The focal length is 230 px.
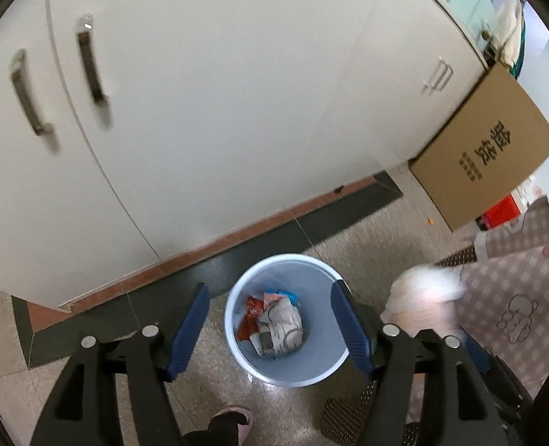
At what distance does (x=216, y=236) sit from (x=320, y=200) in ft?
1.32

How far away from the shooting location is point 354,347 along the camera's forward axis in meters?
0.07

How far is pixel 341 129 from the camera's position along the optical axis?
448 mm

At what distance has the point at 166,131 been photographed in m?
0.24

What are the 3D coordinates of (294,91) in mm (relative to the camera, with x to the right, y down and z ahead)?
(30, -192, 290)

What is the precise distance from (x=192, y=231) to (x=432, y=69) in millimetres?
732

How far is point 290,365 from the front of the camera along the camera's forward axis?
43.9 centimetres

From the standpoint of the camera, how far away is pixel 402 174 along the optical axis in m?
1.04

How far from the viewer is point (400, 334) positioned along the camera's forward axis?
6.9 cm

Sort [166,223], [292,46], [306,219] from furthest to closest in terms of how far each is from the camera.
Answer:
1. [306,219]
2. [166,223]
3. [292,46]

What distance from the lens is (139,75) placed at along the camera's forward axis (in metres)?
0.15

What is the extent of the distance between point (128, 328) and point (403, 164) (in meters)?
1.42

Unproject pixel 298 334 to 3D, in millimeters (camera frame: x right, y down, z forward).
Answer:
(63, 281, 523)

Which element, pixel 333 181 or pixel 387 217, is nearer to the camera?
pixel 333 181

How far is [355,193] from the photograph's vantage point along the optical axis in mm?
890

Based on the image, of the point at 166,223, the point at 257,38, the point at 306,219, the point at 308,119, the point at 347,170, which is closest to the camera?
the point at 257,38

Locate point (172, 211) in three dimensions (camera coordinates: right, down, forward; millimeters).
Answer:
(-190, -22, 392)

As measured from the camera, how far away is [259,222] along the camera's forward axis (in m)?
0.70

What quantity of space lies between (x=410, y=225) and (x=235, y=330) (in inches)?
32.84

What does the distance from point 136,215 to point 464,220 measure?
1329 millimetres

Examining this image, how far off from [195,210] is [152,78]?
0.967 ft

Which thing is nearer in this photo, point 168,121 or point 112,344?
point 112,344

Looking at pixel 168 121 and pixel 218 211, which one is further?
pixel 218 211
